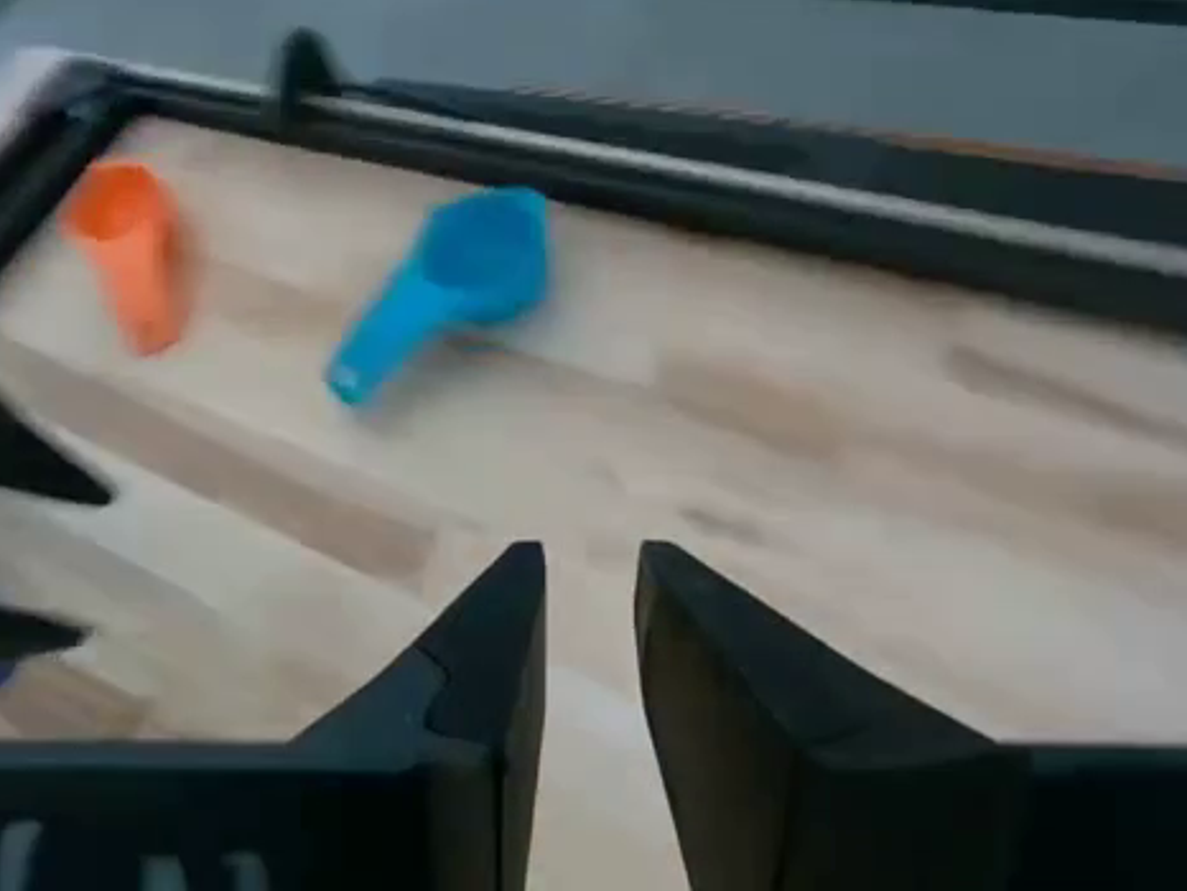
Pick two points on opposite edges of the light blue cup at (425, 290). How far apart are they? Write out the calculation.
Actual span ~ 11.3 cm
Edges: (347, 333), (546, 225)
Span in pixels = sqrt((546 - 347)**2 + (333 - 225)**2) = 226 px
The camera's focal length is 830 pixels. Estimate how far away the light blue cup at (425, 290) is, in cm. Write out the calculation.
Depth = focal length * actual span / span in pixels = 830 * 11.3 / 226 = 41.5 cm
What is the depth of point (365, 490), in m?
0.40
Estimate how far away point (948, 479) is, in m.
0.34
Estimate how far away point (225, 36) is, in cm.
226.6
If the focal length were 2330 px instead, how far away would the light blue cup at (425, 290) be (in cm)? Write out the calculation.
Depth = focal length * actual span / span in pixels = 2330 * 11.3 / 226 = 116.5 cm
